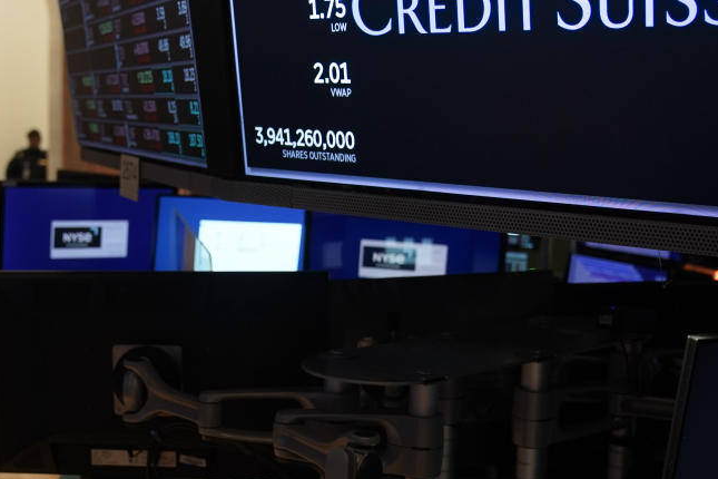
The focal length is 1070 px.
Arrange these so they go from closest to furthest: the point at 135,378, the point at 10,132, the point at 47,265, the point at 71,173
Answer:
the point at 135,378 < the point at 47,265 < the point at 71,173 < the point at 10,132

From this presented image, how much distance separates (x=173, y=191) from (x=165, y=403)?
247cm

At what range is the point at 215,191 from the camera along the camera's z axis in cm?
235

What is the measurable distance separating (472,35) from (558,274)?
3436 millimetres

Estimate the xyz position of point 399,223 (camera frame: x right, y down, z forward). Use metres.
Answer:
(0.14, -0.06, 3.72)

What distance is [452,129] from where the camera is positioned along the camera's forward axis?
167 centimetres

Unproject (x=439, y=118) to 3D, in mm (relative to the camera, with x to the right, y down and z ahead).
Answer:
(126, -190, 1690)

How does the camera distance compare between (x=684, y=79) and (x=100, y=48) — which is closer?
(x=684, y=79)

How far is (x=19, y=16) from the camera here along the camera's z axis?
13141 millimetres

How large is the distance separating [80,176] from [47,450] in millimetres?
3011

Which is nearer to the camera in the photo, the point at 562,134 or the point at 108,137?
the point at 562,134

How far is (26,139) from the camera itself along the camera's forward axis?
1338cm

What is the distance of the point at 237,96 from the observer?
7.09 ft

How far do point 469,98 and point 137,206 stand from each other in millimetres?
2579

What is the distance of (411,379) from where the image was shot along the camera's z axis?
145cm

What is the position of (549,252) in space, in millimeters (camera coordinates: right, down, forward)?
(782, 52, 4408)

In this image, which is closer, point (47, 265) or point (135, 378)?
point (135, 378)

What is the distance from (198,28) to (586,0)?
1.06 metres

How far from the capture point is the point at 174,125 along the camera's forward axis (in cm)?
263

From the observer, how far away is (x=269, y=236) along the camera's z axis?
357 centimetres

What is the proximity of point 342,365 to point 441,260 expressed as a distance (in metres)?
2.16

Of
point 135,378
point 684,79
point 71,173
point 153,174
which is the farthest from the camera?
point 71,173

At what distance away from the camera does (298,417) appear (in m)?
1.49
